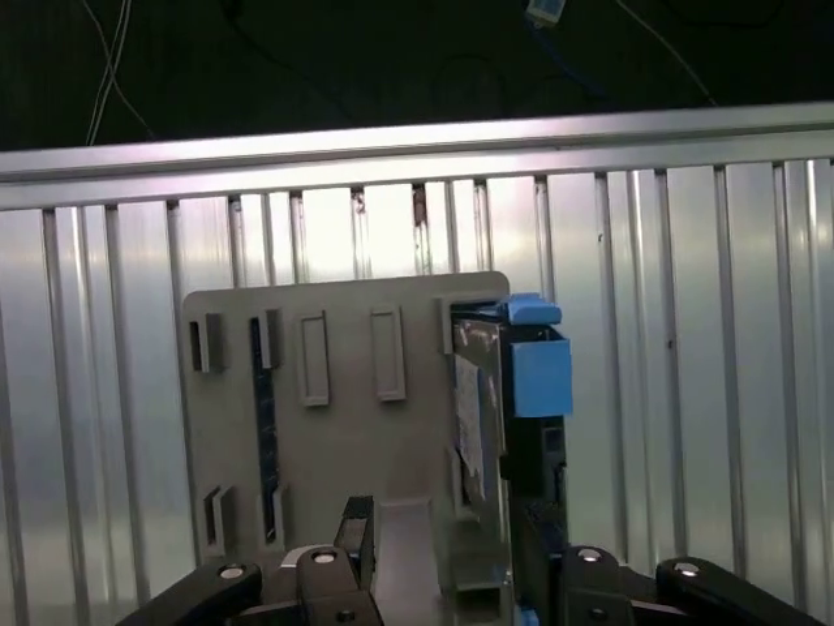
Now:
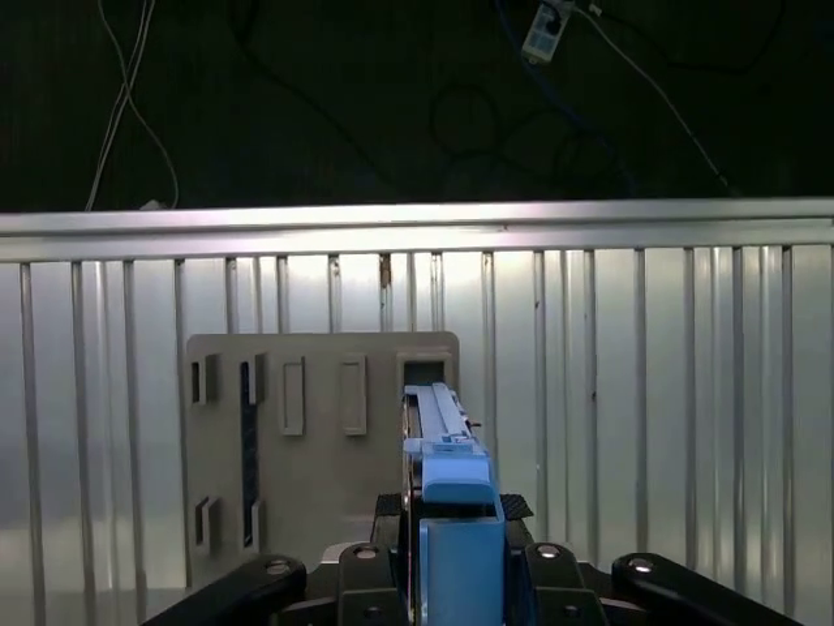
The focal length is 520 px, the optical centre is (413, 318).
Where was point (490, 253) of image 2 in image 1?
[543, 179]
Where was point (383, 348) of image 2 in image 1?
[421, 295]
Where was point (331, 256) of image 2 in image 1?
[354, 190]
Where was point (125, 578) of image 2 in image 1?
[124, 585]
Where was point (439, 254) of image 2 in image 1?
[483, 183]
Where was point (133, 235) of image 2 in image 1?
[115, 175]
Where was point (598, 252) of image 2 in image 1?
[671, 172]
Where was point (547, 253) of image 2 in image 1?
[611, 176]
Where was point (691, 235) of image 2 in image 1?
[780, 147]
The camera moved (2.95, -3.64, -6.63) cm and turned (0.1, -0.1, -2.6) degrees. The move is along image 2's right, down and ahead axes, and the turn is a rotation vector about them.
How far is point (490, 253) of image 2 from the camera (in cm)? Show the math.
Match in image 1: (543, 179)
Lens distortion: small
Corrected for the turn = (543, 179) rotated by (-0.1, 0.1, 2.6) degrees = (550, 186)
Disparity in y = 186 − 253 = -67 px
Pixels from centre = 186 − 318 = -132 px
Depth = (focal length × move down − pixels from centre × move ahead) / disparity = (520 × (-3.64) − (-132) × (-6.63)) / (-67) = (-1892.8 − 875.16) / (-67) = -2767.96 / (-67) = 41.3 cm
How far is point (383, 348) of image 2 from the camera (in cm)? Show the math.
Match in image 1: (421, 295)
Lens distortion: small
Corrected for the turn = (421, 295) rotated by (-0.1, 0.1, 2.6) degrees = (423, 296)
Disparity in y = 296 − 348 = -52 px
Pixels from centre = 296 − 318 = -22 px
Depth = (focal length × move down − pixels from centre × move ahead) / disparity = (520 × (-3.64) − (-22) × (-6.63)) / (-52) = (-1892.8 − 145.86) / (-52) = -2038.66 / (-52) = 39.2 cm
